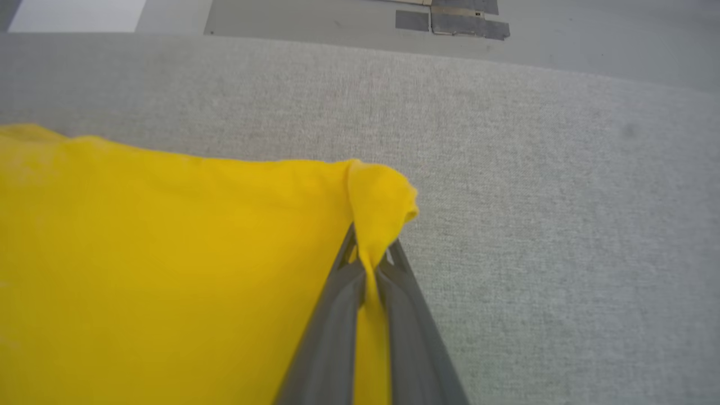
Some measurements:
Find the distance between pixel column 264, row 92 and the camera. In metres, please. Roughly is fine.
Somewhere near 0.18 m.
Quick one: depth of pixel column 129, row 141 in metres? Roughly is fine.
0.16 m, roughly.
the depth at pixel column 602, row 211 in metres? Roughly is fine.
It's about 0.16 m away.
